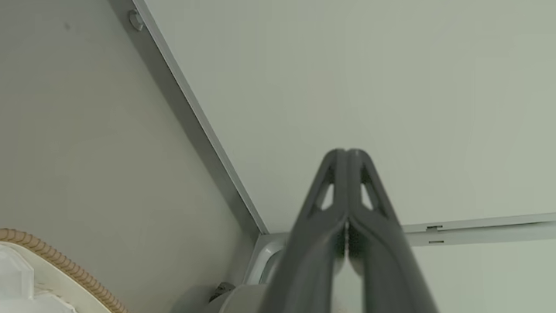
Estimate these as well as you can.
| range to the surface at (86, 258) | 0.594 metres. |
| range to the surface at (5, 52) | 0.552 metres. |
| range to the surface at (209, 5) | 0.646 metres. |
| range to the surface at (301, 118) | 0.718 metres. |
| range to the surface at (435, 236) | 0.791 metres. |
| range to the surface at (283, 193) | 0.828 metres. |
